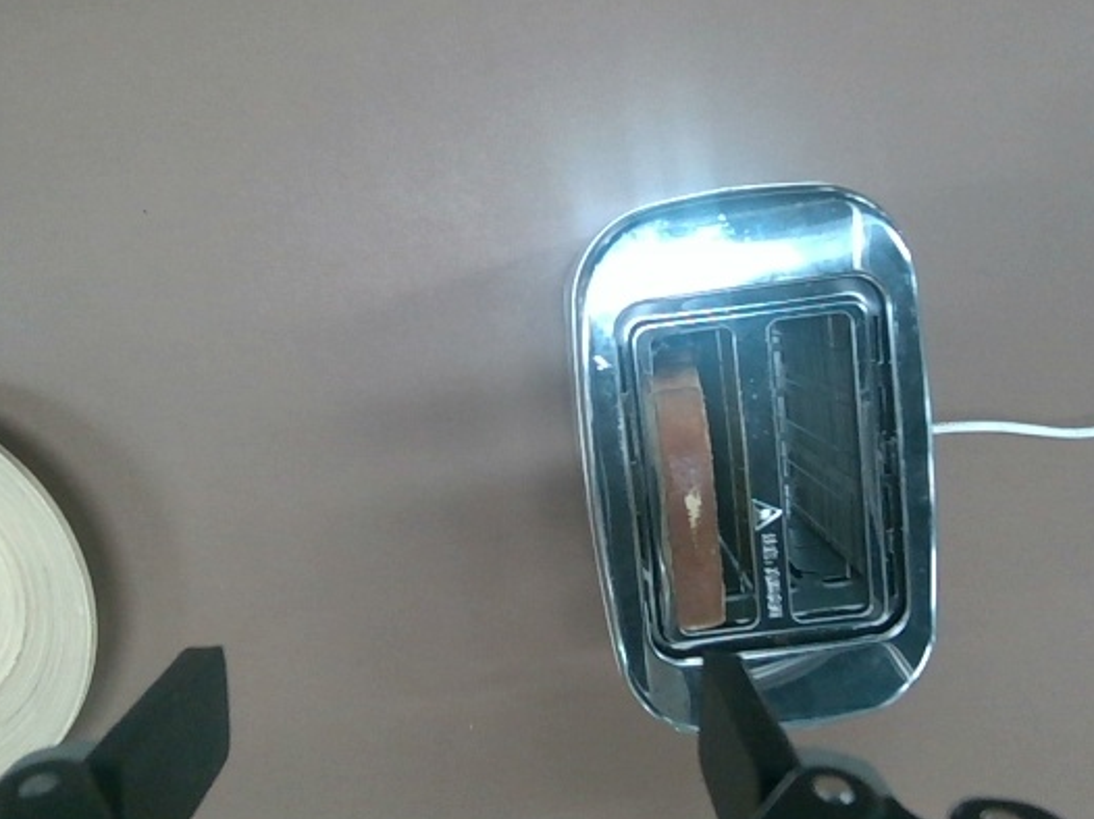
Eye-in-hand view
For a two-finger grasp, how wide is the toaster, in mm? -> 157
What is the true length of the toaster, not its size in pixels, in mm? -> 248
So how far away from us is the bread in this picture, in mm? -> 320
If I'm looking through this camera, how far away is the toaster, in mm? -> 347
